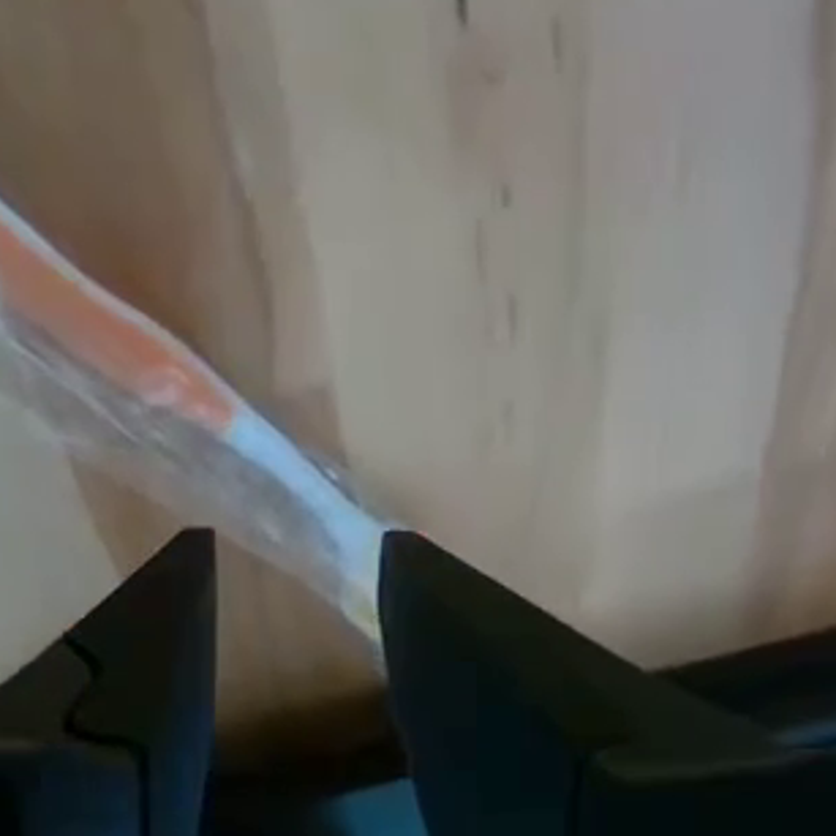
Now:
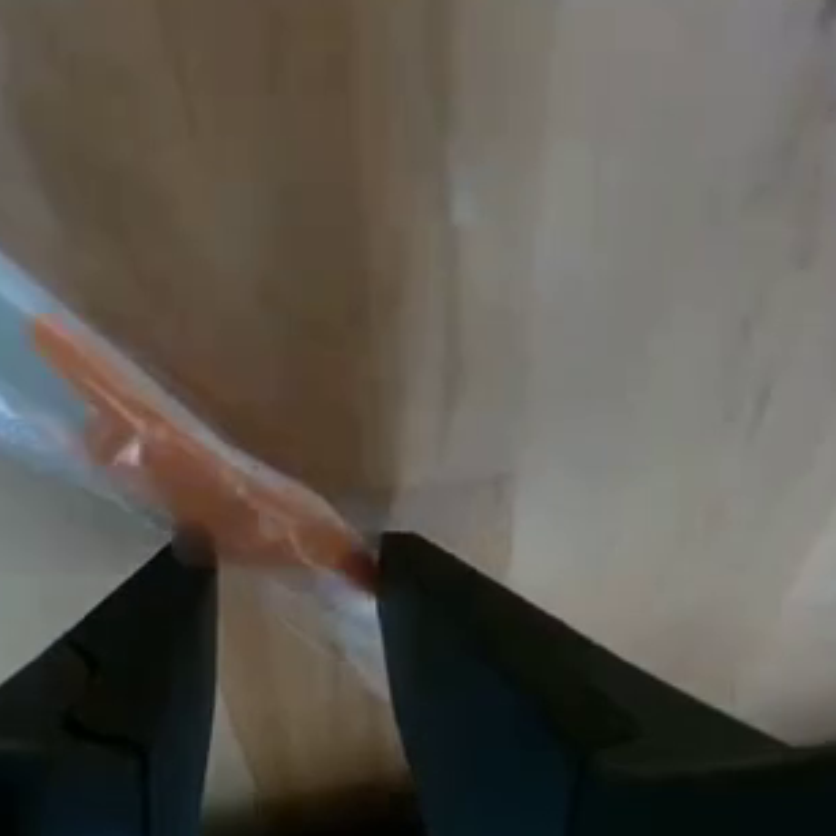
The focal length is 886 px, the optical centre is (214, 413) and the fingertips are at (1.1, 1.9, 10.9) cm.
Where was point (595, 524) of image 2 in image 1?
[411, 426]
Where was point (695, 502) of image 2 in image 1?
[488, 407]
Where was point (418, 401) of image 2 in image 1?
[240, 313]
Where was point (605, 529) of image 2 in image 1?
[421, 432]
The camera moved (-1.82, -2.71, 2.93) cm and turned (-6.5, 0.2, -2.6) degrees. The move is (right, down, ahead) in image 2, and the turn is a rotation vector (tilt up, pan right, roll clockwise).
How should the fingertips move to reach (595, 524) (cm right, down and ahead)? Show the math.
In image 1: (411, 426)
Lens distortion: small
Corrected for the turn = (411, 426) rotated by (6.5, -0.2, 2.6) degrees = (410, 334)
Shift in y = 334 - 524 = -190 px
Pixels from centre = 334 - 413 = -79 px
Depth = (focal length * move down - pixels from centre * move ahead) / shift = (886 * (-2.71) - (-79) * 2.93) / (-190) = (-2401.06 - (-231.47)) / (-190) = -2169.59 / (-190) = 11.4 cm
Right of the camera = (x - centre x) * depth / focal length = (595 - 214) * 11.4 / 886 = 4.9 cm
Down from the camera = (y - centre y) * depth / focal length = (524 - 413) * 11.4 / 886 = 1.4 cm
Offset = (right, down, depth) - fingertips = (4.9, 1.4, 11.4) - (1.1, 1.9, 10.9) = (3.8, -0.5, 0.5) cm
Between the fingers? maybe
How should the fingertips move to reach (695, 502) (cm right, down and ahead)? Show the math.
In image 1: (488, 407)
Lens distortion: small
Corrected for the turn = (488, 407) rotated by (6.5, -0.2, 2.6) degrees = (489, 319)
Shift in x = 489 - 695 = -206 px
Pixels from centre = 489 - 214 = 275 px
Depth = (focal length * move right - pixels from centre * move ahead) / shift = (886 * (-1.82) - 275 * 2.93) / (-206) = (-1612.52 - 805.75) / (-206) = -2418.27 / (-206) = 11.7 cm
Right of the camera = (x - centre x) * depth / focal length = (695 - 214) * 11.7 / 886 = 6.4 cm
Down from the camera = (y - centre y) * depth / focal length = (502 - 413) * 11.7 / 886 = 1.2 cm
Offset = (right, down, depth) - fingertips = (6.4, 1.2, 11.7) - (1.1, 1.9, 10.9) = (5.3, -0.7, 0.8) cm
Between the fingers? no
